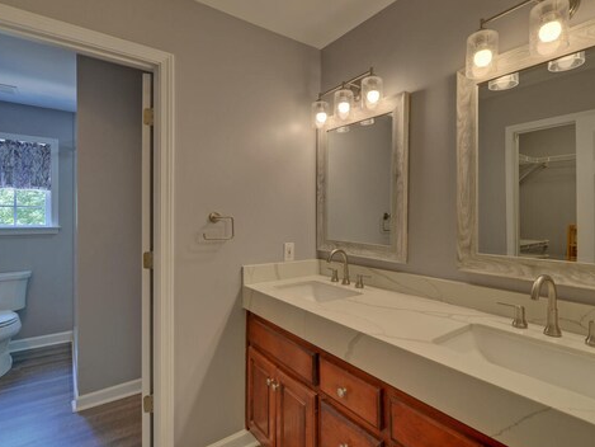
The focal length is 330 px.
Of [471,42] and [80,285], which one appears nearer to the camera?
[471,42]

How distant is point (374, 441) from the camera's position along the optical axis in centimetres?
113

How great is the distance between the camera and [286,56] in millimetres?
2123

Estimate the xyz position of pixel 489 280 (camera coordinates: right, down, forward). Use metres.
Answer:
(0.82, 0.24, 1.35)

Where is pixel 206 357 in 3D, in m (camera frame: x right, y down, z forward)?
(-0.49, 0.74, 1.88)

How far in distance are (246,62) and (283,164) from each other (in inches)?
24.5

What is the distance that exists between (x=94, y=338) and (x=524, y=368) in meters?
2.63

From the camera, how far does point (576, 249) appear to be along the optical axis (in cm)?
109

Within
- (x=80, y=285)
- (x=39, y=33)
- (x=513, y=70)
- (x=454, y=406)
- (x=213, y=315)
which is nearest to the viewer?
(x=454, y=406)

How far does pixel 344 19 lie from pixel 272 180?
3.40 feet

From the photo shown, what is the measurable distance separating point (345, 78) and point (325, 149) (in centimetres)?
45

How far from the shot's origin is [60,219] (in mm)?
3647

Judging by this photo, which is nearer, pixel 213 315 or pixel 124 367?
pixel 213 315

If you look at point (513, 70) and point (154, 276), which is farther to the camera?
point (154, 276)

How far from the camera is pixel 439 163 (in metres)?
1.54

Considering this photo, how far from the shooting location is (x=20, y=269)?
3.44 metres

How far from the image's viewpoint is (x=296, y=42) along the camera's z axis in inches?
84.9

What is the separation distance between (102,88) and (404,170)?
2176 mm

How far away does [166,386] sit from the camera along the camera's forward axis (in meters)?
1.76

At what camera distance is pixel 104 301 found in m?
2.51

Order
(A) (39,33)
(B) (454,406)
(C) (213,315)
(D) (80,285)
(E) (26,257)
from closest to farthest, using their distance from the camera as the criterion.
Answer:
1. (B) (454,406)
2. (A) (39,33)
3. (C) (213,315)
4. (D) (80,285)
5. (E) (26,257)

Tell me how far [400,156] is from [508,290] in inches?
32.1

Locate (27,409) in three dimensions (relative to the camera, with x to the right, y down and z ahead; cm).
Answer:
(-180, 125, 242)
